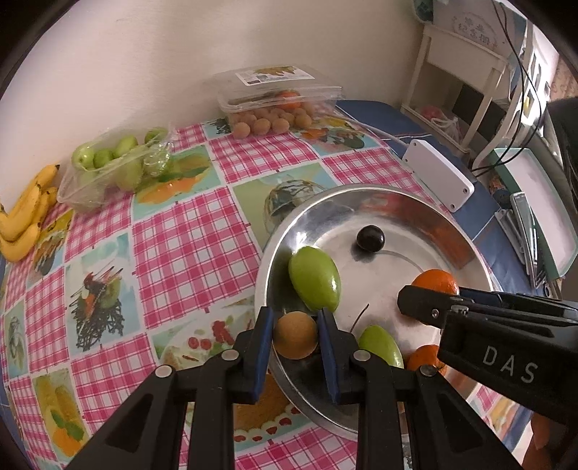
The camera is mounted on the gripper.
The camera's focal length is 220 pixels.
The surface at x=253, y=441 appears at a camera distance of 120 mm.
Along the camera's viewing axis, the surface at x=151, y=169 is 216 mm out.
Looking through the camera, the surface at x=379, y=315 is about 177 mm away.
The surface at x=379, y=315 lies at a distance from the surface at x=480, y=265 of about 129 mm.
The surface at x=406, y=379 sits 66 mm from the camera.
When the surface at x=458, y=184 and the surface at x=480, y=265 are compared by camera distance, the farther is the surface at x=458, y=184.
